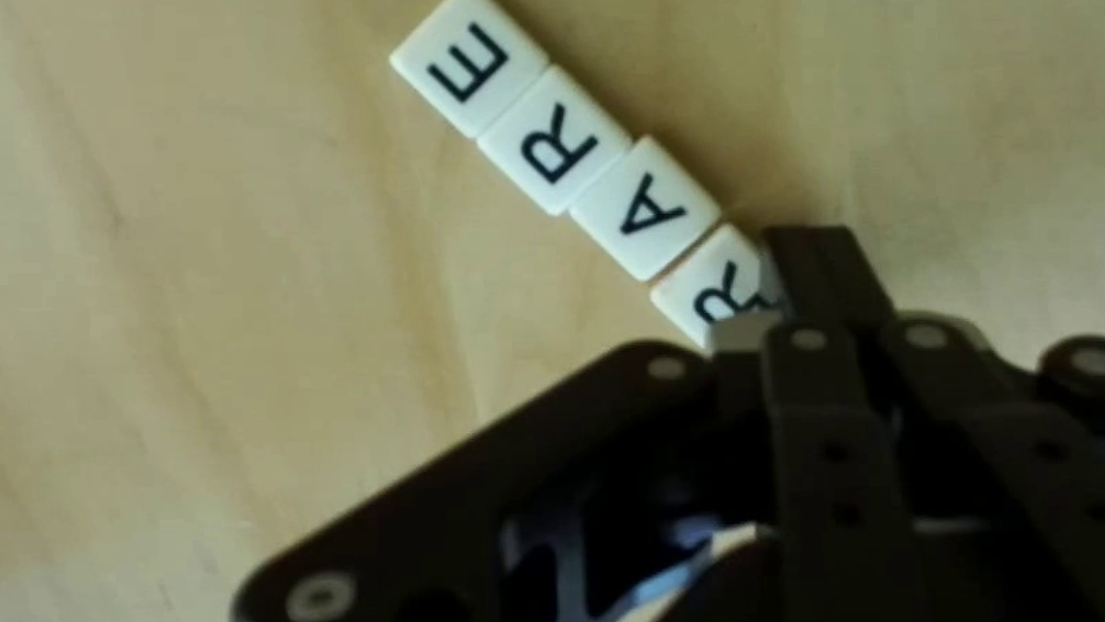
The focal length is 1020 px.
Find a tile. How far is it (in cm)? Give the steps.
Location: (471, 59)
Opposite edges: (428, 18), (512, 102)
Size in pixels = √((512 - 428)² + (102 - 18)²) = 119 px
Real size ≈ 1.8 cm
Depth = focal length · real size / size in pixels = 1020 · 1.8 / 119 = 15.4 cm
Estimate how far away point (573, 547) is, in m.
0.105
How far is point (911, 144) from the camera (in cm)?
16.5
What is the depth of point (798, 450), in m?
0.098
